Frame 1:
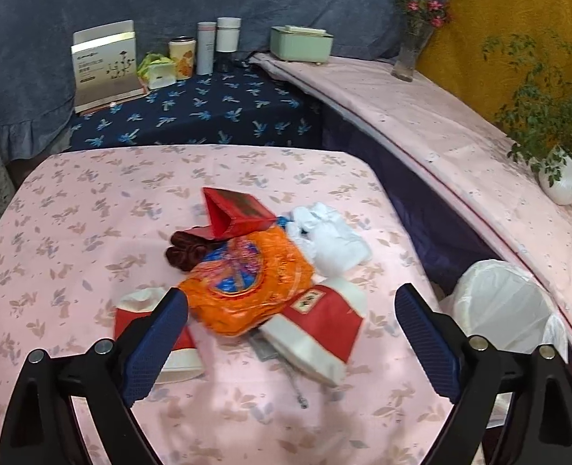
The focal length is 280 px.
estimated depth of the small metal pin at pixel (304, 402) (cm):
22.2
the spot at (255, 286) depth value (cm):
26.0
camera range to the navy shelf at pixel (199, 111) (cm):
62.3
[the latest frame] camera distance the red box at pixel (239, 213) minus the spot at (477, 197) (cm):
-14.4
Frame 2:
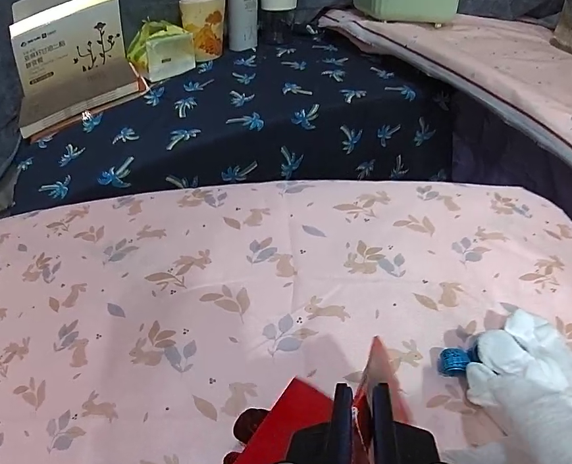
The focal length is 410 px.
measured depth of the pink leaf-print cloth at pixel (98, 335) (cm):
26.1
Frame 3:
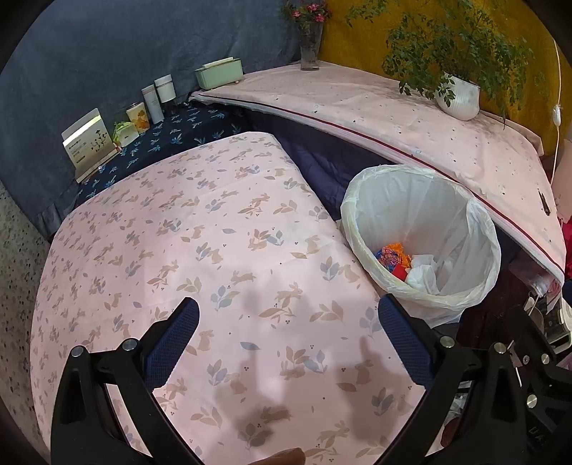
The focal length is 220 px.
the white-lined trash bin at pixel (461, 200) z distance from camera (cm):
28.8
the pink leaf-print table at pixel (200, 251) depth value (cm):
27.9
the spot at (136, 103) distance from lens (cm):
68.0
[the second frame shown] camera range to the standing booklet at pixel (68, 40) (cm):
60.9
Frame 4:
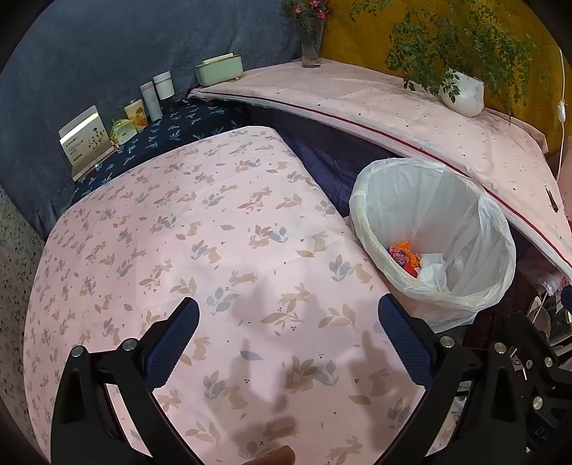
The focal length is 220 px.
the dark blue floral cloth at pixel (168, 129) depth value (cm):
65.6
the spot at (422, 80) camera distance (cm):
45.3
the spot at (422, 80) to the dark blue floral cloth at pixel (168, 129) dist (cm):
87.2
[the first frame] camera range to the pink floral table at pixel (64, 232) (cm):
29.8
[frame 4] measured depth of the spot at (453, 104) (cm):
44.3
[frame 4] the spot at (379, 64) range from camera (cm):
76.9
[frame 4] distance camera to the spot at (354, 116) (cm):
38.1
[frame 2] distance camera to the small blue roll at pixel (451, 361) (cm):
21.9
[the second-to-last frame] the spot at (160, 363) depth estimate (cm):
6.5
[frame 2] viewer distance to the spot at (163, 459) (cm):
19.6
